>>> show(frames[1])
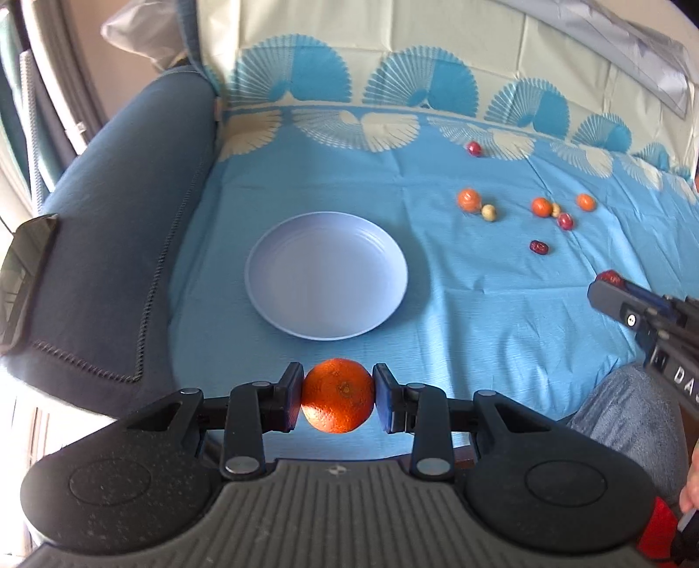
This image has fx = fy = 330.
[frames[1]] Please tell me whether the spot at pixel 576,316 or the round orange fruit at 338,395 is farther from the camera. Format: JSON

{"answer": "spot at pixel 576,316"}

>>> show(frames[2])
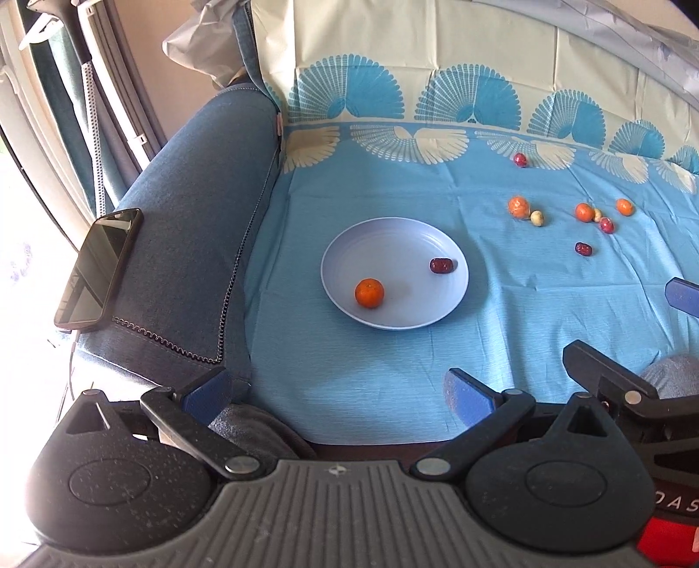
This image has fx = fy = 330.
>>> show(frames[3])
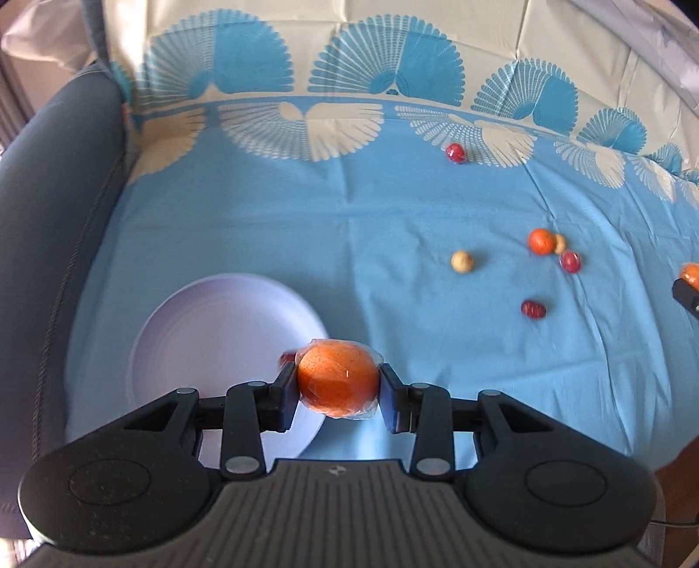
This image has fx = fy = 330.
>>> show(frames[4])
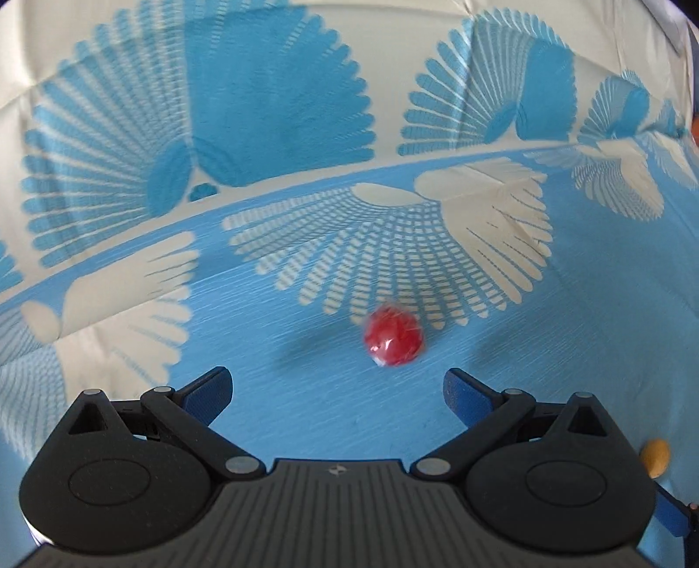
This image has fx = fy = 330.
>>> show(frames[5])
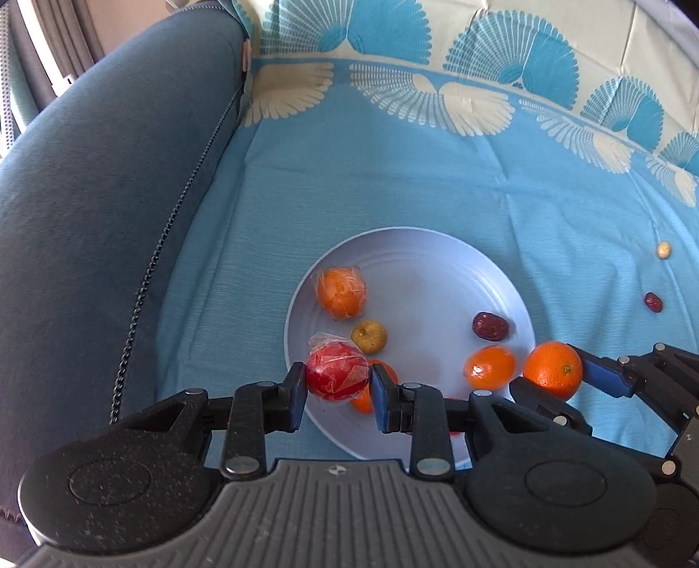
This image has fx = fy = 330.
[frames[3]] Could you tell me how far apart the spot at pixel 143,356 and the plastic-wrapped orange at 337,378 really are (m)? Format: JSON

{"answer_m": 0.244}

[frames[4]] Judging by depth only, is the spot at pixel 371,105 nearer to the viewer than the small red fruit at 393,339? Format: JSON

{"answer": false}

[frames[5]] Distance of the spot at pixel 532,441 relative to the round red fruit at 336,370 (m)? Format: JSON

{"answer_m": 0.092}

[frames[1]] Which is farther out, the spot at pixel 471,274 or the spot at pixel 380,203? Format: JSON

{"answer": "spot at pixel 380,203"}

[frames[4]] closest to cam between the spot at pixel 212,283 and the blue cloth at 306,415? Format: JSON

{"answer": "blue cloth at 306,415"}

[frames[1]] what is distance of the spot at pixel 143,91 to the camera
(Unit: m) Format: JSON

{"answer_m": 0.478}

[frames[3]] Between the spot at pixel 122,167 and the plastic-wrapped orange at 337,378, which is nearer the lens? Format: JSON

{"answer": "plastic-wrapped orange at 337,378"}

